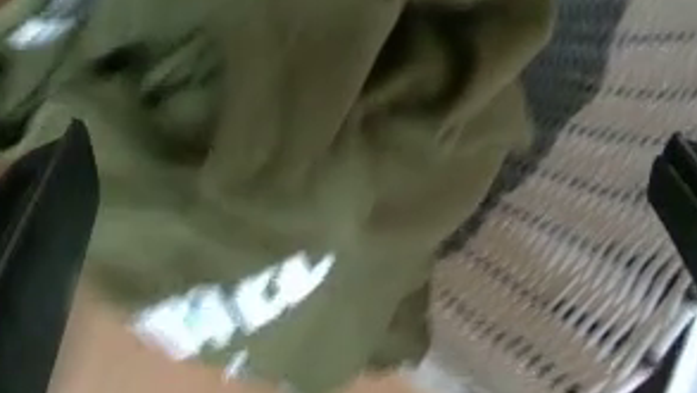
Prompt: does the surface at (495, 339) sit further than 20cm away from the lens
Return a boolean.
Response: True

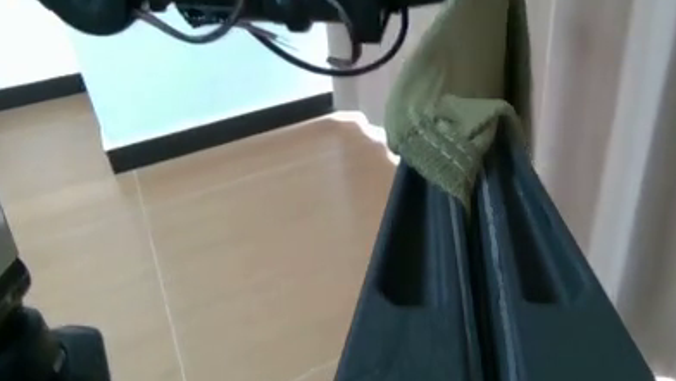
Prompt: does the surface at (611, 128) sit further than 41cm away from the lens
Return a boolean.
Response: True

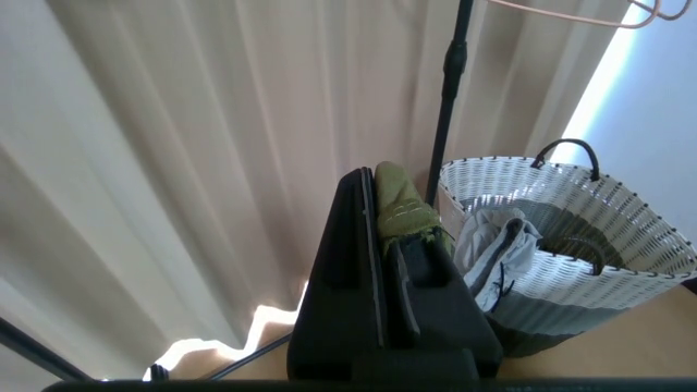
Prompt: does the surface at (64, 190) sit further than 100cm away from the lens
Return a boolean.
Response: False

